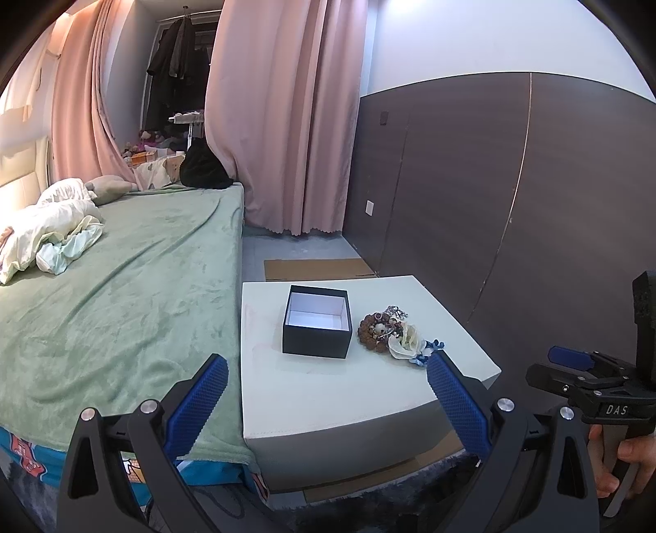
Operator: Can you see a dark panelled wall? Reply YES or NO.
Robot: YES
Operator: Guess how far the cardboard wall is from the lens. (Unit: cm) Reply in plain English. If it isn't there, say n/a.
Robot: n/a
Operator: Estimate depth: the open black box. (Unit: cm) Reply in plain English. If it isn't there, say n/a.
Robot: From the lens, the open black box is about 47.3cm away.
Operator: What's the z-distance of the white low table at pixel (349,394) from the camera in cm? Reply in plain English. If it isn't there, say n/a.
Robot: Along the camera's viewing axis, the white low table at pixel (349,394) is 33.5cm out.
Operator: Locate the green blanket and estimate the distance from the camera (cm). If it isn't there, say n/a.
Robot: (123,287), 46.1cm
